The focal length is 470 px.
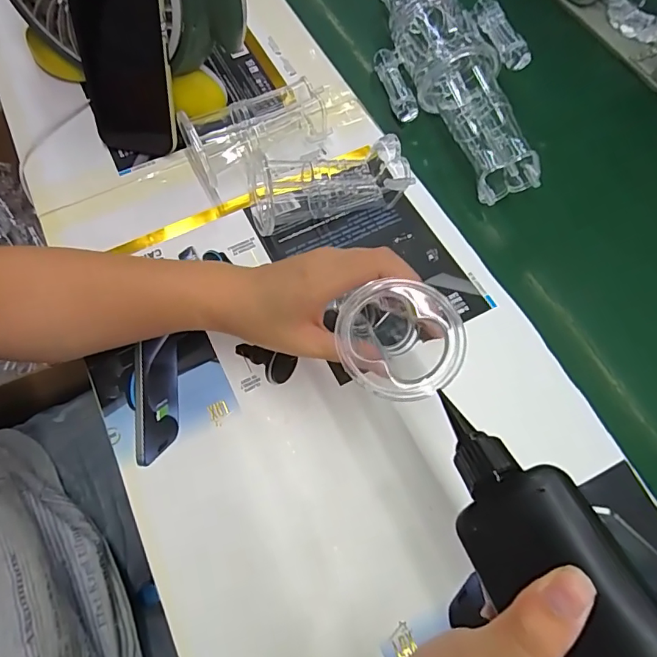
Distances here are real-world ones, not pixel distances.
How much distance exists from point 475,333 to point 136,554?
1.270 ft

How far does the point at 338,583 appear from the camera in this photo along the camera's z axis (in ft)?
1.090

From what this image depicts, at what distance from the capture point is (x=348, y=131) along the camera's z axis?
0.452 metres

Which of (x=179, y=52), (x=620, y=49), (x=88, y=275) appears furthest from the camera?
(x=620, y=49)

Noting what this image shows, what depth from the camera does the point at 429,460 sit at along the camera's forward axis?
0.361 meters

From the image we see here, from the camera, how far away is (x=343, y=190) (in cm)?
42.1

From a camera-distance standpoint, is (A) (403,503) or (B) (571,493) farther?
(A) (403,503)

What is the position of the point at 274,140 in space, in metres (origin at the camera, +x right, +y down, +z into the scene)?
(-0.052, -0.175, 0.422)

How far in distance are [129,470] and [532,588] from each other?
10.42 inches

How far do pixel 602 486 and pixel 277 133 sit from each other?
0.381m

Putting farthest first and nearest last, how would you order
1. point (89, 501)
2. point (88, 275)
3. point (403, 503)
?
1. point (89, 501)
2. point (403, 503)
3. point (88, 275)

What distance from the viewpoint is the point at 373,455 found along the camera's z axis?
36.0cm

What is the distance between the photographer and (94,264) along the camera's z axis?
1.064 ft

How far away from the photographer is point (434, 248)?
0.423 metres

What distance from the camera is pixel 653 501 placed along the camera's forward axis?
369 millimetres

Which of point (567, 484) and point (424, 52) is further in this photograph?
point (424, 52)

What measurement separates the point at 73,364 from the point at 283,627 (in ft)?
1.108

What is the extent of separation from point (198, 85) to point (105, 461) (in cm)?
37.4

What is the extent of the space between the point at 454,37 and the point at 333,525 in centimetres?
43.6

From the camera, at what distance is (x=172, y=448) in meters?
0.349

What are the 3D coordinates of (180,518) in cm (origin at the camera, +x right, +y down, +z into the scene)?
(-10.5, 13.0, 33.2)

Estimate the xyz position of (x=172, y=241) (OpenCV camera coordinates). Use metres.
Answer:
(-0.141, -0.079, 0.405)

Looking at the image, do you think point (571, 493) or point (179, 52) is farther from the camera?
point (179, 52)
